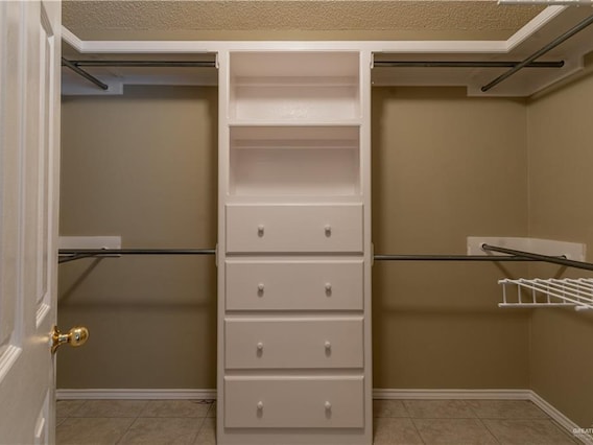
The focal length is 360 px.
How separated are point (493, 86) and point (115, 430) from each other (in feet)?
8.51

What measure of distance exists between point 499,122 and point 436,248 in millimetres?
797

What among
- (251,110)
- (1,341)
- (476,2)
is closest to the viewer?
(1,341)

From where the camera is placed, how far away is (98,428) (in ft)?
5.77

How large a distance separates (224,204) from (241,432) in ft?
3.36

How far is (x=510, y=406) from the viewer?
6.36 feet

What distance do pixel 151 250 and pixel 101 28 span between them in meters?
1.07

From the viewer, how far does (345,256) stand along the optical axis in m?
1.59

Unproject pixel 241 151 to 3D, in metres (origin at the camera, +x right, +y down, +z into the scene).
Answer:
(-0.29, -0.37, 1.88)

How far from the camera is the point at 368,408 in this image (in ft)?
5.20

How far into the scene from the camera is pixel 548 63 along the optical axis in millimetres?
1651

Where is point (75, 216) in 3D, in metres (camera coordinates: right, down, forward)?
(-1.26, -0.03, 2.03)

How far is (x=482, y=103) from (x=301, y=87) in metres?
1.05

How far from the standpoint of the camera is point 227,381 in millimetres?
1579

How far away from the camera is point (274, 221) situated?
1.59 m

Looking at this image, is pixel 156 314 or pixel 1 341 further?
pixel 156 314

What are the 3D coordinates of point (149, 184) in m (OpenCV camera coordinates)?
(-0.83, -0.22, 2.03)

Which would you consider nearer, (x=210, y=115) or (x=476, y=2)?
(x=476, y=2)

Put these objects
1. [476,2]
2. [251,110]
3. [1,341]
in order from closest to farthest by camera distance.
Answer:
[1,341] < [476,2] < [251,110]

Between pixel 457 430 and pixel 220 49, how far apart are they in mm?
2110

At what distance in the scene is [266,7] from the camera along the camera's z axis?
1539 millimetres

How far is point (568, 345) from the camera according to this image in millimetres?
1717

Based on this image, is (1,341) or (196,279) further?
(196,279)
